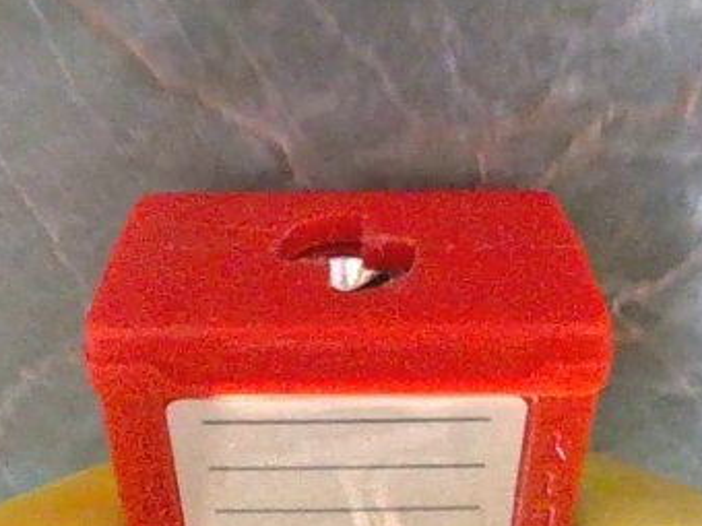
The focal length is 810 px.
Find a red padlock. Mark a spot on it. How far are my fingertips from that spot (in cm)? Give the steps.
Where the fingertips would meet: at (357, 490), depth ≈ 9.4 cm
Red padlock: at (349, 384), depth ≈ 6.1 cm
Forward = object depth − fingertip depth = 6.1 − 9.4 = -3.3 cm
Right of the fingertips ≈ -0.1 cm
Down from the fingertips ≈ -2.0 cm
Distance = √(forward² + right² + down²) = √((-3.3)² + (-0.1)² + (-2.0)²) = 3.9 cm
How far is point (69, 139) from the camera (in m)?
0.078
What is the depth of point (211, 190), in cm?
7.9
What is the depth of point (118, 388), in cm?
6.1
